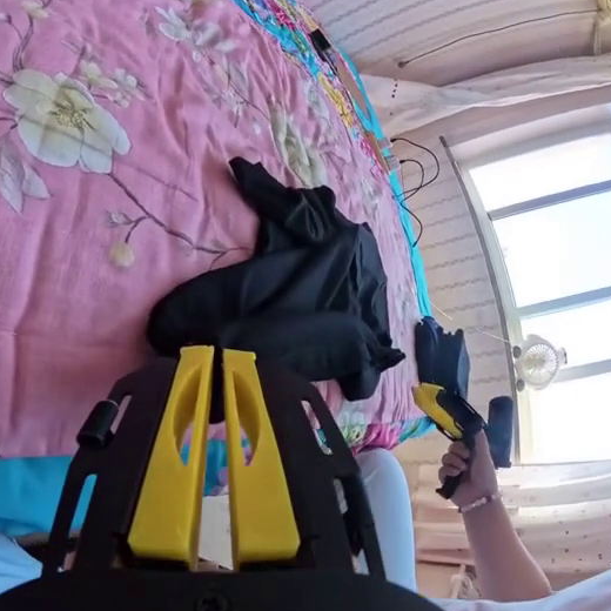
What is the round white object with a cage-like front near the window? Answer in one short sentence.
It is a small fan.
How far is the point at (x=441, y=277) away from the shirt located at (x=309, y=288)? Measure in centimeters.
Around 179.5 cm
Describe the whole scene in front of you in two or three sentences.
You are facing a bed covered in pink floral fabric with bright blue edges, and a crumpled black piece of cloth lies on it. To the right, a person wearing a bracelet holds a black and yellow hand-held device near a bright window with a small white fan. The view is tilted, and there are pale curtains and a patterned wall in the background.
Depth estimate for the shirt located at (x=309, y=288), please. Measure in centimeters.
Around 40.3 cm
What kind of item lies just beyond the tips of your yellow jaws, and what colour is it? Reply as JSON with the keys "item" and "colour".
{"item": "crumpled cloth or garment", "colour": "black"}
